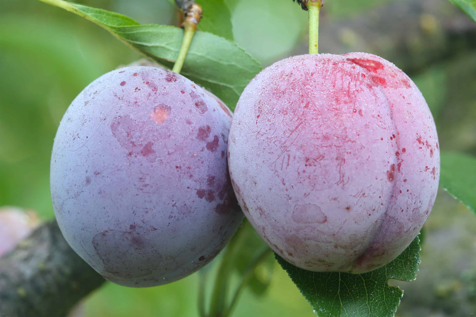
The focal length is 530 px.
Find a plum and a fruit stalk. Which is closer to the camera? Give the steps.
Plum: pixel (334, 161), depth ≈ 9.9 cm
Fruit stalk: pixel (187, 34), depth ≈ 13.5 cm
Depths: 9.9 < 13.5
Closer to the camera: plum
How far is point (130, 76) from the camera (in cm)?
11.9
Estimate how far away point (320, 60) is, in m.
0.110
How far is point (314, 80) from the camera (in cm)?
10.5
